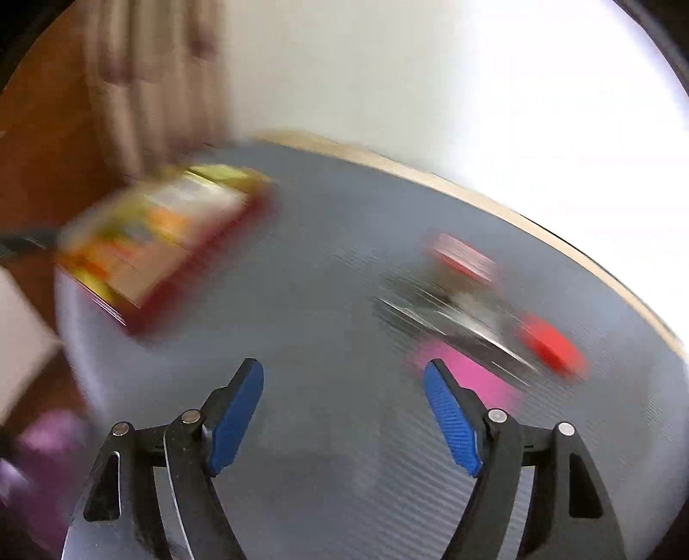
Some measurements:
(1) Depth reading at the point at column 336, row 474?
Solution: ~13.5 centimeters.
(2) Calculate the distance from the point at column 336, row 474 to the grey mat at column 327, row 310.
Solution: ~13.4 centimeters.
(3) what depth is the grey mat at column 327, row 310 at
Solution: ~22.8 centimeters.
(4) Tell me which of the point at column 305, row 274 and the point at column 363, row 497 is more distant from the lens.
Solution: The point at column 305, row 274.
